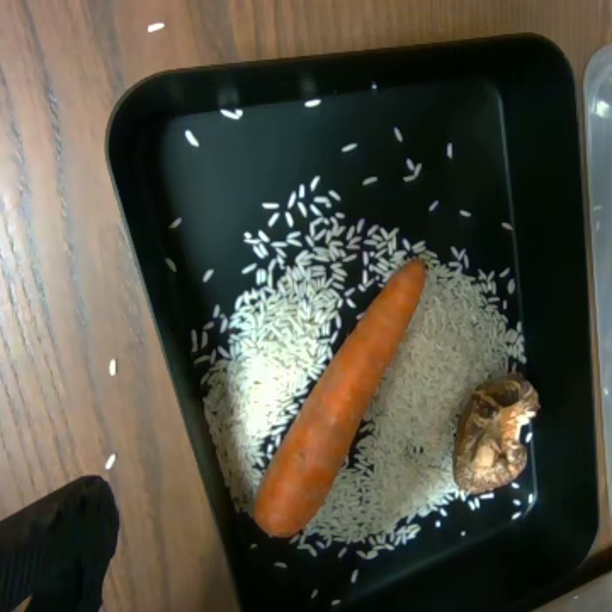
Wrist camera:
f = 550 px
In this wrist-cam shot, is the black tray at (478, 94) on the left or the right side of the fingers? right
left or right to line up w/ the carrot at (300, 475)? left
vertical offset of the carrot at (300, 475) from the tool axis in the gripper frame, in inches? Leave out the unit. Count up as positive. -3.6
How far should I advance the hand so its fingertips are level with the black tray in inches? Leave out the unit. 8.1
